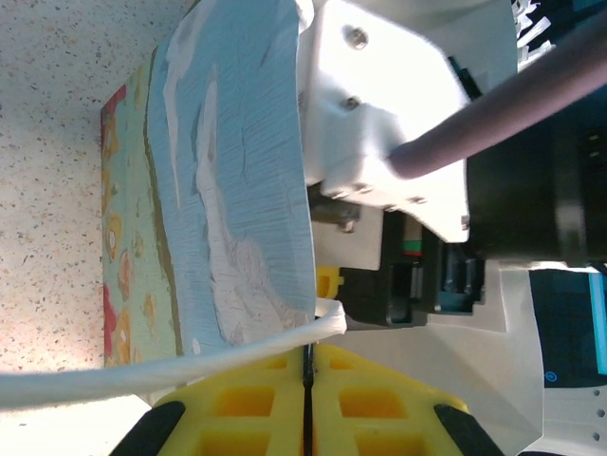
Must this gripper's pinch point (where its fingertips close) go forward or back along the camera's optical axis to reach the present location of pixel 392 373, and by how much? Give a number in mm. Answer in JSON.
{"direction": "back", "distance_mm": 21}

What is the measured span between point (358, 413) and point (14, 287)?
0.903 ft

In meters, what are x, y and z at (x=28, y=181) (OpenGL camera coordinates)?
(-0.195, 0.032, -0.260)

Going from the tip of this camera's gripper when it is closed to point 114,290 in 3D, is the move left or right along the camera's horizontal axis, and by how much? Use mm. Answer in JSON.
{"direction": "left", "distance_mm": 134}

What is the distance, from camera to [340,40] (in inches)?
3.64

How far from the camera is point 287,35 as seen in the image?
88mm

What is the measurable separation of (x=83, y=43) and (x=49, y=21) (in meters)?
0.02

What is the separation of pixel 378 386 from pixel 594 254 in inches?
3.53

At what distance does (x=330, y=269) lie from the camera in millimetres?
146

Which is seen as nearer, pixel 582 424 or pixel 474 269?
pixel 474 269

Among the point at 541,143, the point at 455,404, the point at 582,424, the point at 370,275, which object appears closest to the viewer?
the point at 455,404

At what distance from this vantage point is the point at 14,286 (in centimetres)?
25.0

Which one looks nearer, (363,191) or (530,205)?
(363,191)

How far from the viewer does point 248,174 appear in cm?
10.4

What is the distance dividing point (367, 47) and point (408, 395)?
8.4 centimetres

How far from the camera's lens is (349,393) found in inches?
2.70

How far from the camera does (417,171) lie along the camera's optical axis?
0.09 meters

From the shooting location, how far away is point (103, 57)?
0.987ft

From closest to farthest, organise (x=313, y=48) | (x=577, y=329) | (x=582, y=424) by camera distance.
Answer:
(x=313, y=48), (x=582, y=424), (x=577, y=329)

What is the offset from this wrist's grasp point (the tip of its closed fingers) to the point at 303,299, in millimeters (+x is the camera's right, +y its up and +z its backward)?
(-1, 16, -2)

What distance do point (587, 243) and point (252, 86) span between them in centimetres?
10.9

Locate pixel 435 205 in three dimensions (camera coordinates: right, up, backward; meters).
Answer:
(0.039, 0.006, -0.109)

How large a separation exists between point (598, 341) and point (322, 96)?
77.2 cm

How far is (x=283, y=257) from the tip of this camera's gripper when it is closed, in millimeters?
27

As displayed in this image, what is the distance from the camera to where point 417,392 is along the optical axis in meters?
0.07

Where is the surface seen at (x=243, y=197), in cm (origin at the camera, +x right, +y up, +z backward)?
(-1.7, 0.9, -10.7)

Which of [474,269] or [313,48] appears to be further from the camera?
[474,269]
